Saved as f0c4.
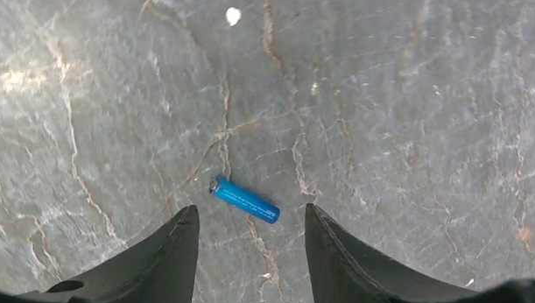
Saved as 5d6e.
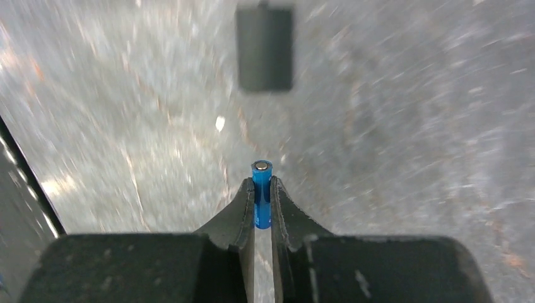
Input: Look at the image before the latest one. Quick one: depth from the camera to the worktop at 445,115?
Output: ~0.232 meters
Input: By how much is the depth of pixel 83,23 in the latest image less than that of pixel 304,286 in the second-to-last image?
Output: 0.075 meters
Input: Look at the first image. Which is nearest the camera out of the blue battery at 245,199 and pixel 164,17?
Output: pixel 164,17
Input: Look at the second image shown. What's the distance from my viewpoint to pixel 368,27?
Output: ~0.189 meters
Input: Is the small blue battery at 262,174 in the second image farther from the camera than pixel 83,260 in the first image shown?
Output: no
